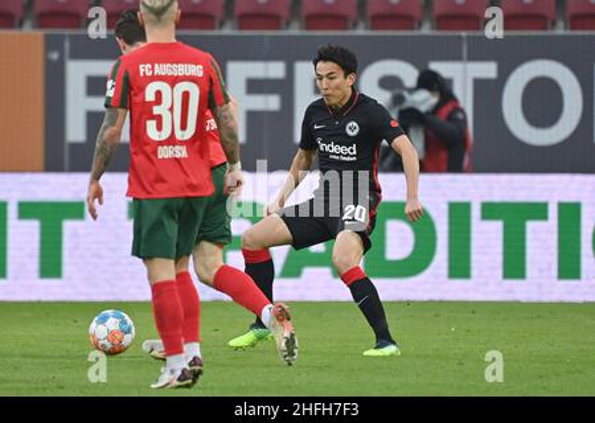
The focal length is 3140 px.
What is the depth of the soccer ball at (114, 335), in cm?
1859.4
